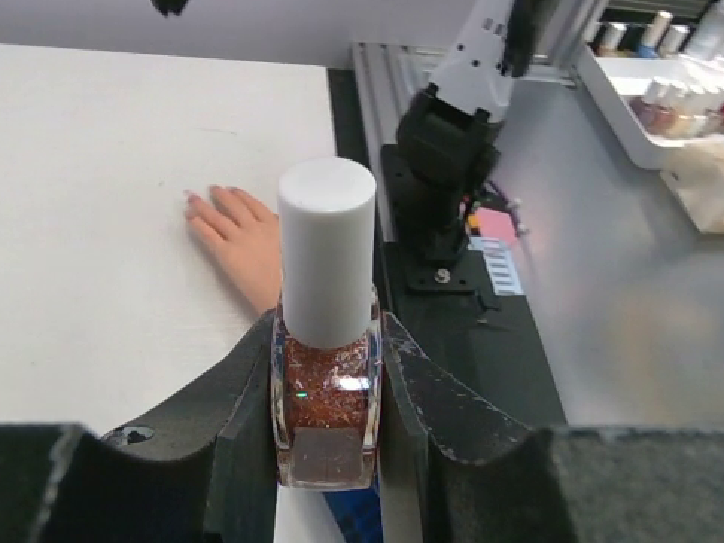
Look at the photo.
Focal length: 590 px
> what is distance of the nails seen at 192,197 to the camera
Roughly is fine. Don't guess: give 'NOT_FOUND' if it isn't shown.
About 55 centimeters.
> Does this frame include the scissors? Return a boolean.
False
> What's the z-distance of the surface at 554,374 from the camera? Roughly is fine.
About 52 centimeters.
